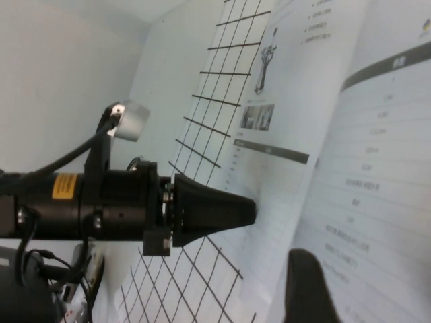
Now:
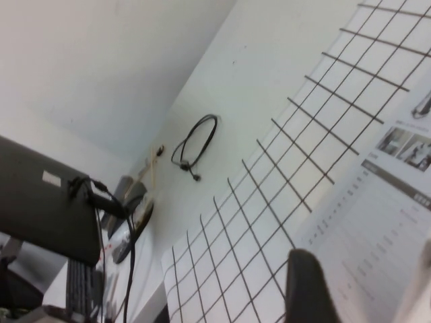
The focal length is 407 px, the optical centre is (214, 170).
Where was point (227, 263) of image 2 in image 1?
[160, 276]
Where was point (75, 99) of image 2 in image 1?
hidden
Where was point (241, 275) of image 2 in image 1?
[171, 280]
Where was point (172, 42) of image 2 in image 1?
[89, 110]
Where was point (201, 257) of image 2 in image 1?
[143, 281]
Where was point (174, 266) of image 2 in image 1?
[124, 302]
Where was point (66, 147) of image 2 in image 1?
hidden
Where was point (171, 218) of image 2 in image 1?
[115, 263]
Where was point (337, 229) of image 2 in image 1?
hidden
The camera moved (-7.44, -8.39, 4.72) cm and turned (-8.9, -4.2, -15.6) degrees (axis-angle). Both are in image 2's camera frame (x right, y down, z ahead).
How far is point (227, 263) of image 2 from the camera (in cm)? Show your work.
In image 1: (160, 276)
Lens distortion: small
With the camera's turn undone = (160, 276) rotated by (8.9, 4.2, 15.6) degrees = (174, 197)
Disparity in y = 197 - 263 = -66 px
Pixels from centre = 197 - 170 = 27 px
Depth = (focal length * move down - pixels from centre * move ahead) / disparity = (407 * (-8.39) - 27 * 4.72) / (-66) = (-3414.73 - 127.44) / (-66) = -3542.17 / (-66) = 53.7 cm
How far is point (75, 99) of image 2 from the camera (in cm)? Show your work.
In image 1: hidden, so can't triangulate
Depth: about 111.6 cm
